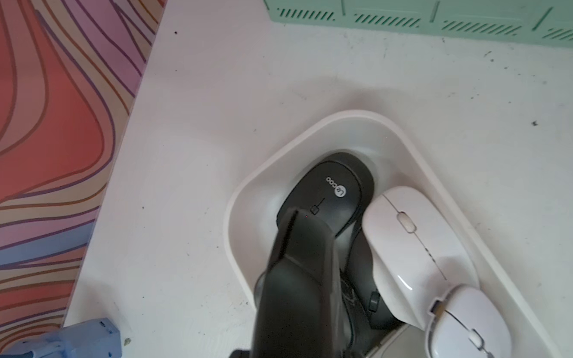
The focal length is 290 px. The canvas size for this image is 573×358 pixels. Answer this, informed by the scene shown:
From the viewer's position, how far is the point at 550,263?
0.729 ft

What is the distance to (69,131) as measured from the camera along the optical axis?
35.6 centimetres

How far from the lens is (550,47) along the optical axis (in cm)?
25.2

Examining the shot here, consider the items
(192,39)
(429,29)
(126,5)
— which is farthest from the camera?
(126,5)

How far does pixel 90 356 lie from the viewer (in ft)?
0.907

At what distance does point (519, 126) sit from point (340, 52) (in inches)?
6.87

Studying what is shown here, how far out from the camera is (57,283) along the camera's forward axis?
377mm

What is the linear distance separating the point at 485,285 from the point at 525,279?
67mm

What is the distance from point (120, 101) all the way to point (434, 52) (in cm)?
38.6

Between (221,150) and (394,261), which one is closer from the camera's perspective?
(394,261)

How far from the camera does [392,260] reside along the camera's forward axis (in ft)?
0.654

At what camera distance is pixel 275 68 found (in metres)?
0.321

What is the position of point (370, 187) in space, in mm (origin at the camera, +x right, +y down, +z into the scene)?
(74, 8, 253)

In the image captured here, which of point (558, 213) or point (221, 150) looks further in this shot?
point (221, 150)

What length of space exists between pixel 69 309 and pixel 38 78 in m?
0.243

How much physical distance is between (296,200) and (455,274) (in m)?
0.135

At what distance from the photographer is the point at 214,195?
1.027 ft

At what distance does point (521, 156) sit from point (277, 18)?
0.873 feet

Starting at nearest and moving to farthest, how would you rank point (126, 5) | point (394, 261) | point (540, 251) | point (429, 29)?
1. point (394, 261)
2. point (540, 251)
3. point (429, 29)
4. point (126, 5)

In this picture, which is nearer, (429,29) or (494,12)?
(494,12)

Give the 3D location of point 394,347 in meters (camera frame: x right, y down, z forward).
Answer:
(0.084, 0.123, 0.212)

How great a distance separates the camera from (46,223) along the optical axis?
0.351 metres

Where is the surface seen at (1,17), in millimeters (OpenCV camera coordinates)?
(-258, -135, 282)
